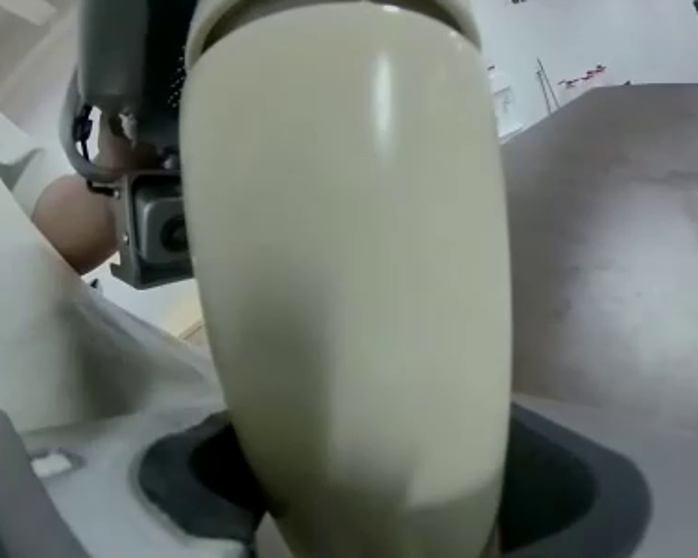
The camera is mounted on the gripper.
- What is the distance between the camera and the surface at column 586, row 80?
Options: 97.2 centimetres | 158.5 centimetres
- 158.5 centimetres
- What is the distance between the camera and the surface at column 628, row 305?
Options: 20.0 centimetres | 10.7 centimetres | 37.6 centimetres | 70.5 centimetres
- 20.0 centimetres
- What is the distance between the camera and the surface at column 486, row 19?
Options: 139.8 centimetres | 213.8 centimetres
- 139.8 centimetres
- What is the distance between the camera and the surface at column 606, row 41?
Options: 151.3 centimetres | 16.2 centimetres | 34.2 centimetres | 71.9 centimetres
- 151.3 centimetres
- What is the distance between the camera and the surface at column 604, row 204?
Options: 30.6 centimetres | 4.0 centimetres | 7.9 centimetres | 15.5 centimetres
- 30.6 centimetres
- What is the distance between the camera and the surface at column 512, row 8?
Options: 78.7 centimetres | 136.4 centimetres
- 136.4 centimetres
